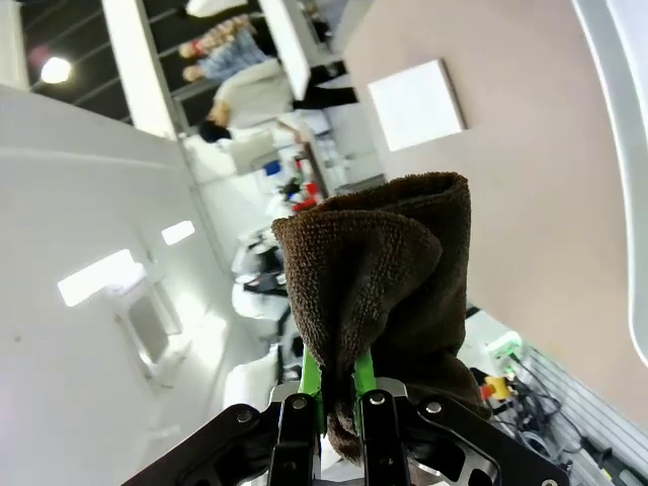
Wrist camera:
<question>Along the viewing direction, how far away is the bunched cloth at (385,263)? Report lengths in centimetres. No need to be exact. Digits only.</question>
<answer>12</answer>
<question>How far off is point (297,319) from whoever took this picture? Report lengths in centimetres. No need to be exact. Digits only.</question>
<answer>13</answer>
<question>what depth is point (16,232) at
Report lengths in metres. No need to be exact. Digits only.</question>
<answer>1.64</answer>
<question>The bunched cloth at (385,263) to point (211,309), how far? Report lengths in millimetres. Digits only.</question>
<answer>4617</answer>
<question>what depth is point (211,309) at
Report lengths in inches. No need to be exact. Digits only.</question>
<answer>175</answer>
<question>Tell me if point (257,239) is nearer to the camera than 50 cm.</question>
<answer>Nope</answer>
